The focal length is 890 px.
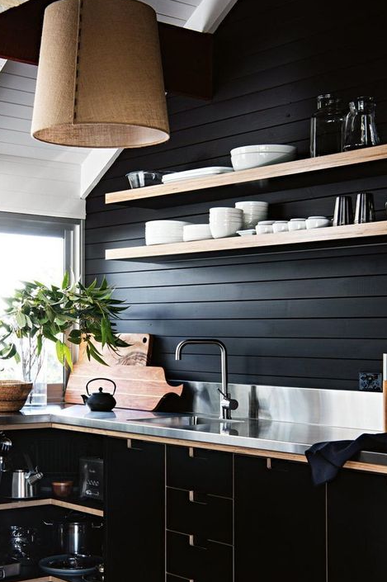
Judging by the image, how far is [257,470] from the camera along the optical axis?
3370 millimetres

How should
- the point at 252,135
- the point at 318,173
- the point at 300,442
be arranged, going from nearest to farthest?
the point at 300,442 → the point at 318,173 → the point at 252,135

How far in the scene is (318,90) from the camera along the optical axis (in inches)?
162

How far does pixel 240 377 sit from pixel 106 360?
97 cm

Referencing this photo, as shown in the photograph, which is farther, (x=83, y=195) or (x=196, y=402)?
(x=83, y=195)

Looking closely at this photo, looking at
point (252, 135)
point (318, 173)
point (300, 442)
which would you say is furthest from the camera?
point (252, 135)

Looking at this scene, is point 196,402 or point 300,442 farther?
point 196,402

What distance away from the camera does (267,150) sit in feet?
13.0

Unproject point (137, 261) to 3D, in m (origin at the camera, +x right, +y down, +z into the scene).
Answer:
(-0.31, -0.16, 4.91)

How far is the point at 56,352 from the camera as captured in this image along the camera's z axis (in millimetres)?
5089

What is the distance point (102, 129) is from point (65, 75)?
0.45 meters

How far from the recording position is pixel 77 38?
95.8 inches

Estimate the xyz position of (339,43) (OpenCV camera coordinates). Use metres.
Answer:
(0.66, -1.11, 4.04)

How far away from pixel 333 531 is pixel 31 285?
245cm

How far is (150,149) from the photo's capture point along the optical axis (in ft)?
16.7

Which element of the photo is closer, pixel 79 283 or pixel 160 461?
pixel 160 461

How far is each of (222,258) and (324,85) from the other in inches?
39.6

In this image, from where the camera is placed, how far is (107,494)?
13.6 ft

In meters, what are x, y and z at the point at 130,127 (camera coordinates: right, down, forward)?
(-0.20, -0.52, 2.83)

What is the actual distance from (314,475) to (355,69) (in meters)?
1.86

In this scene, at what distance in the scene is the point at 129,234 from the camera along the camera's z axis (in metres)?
5.20

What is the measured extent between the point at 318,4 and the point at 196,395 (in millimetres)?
2001

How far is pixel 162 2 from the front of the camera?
15.2 ft
